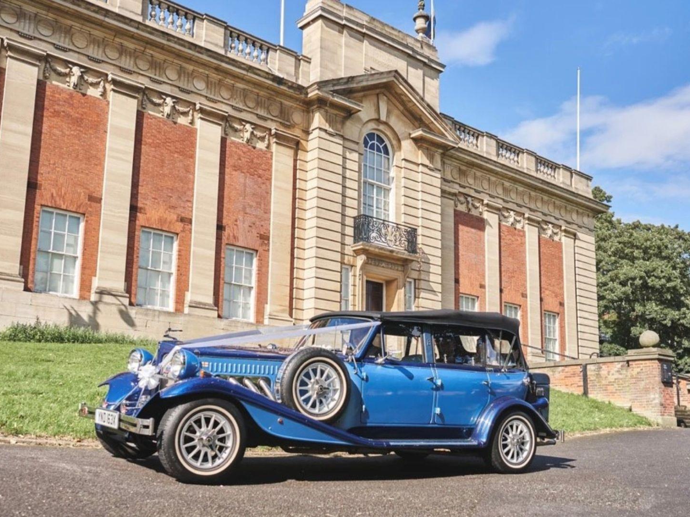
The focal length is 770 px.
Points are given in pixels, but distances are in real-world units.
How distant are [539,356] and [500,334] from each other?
1953 centimetres

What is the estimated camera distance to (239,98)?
2091 centimetres

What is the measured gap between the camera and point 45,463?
6771 millimetres

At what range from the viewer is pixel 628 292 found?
125 ft

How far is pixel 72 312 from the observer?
1709 cm

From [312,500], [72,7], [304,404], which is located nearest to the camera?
[312,500]

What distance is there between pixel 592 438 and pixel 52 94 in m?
13.7

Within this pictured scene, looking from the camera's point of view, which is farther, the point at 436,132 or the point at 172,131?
the point at 436,132

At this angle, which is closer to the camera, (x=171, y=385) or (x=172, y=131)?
(x=171, y=385)

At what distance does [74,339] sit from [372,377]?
1070 cm

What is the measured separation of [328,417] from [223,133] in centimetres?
1453

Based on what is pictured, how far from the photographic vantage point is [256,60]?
2151 cm

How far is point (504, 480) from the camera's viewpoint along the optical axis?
7.77 meters

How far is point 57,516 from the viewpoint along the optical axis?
4.75 metres

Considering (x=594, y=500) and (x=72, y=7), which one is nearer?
(x=594, y=500)

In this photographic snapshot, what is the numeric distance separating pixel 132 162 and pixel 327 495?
46.0 feet

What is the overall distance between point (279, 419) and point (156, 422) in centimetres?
107

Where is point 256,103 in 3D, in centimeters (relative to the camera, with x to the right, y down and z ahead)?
(-245, -429, 2124)

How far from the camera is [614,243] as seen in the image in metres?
39.8

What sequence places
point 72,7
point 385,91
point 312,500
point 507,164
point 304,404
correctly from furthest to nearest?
point 507,164
point 385,91
point 72,7
point 304,404
point 312,500

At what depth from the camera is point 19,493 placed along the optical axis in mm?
5291

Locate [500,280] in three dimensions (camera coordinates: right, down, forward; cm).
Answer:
(555, 78, 2762)

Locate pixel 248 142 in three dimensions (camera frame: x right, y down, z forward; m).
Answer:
(-2.64, -3.16, 21.06)
